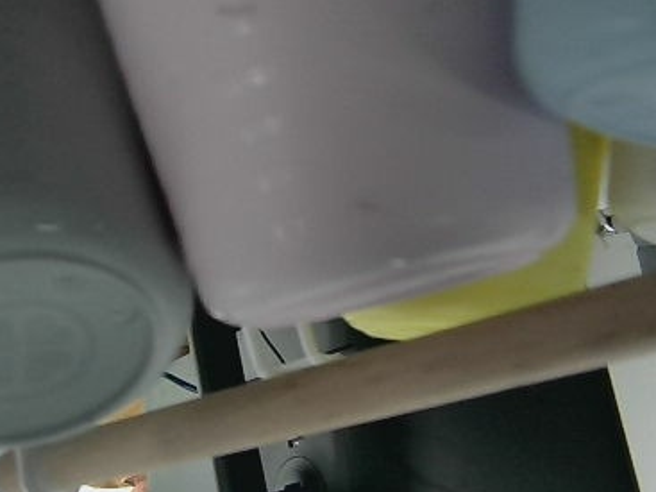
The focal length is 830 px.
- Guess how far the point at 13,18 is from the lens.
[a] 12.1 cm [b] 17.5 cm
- [a]
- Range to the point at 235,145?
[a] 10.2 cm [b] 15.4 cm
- [a]
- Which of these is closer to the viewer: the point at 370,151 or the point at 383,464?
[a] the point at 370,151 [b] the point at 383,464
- [a]
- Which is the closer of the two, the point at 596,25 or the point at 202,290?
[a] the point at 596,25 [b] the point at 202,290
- [a]
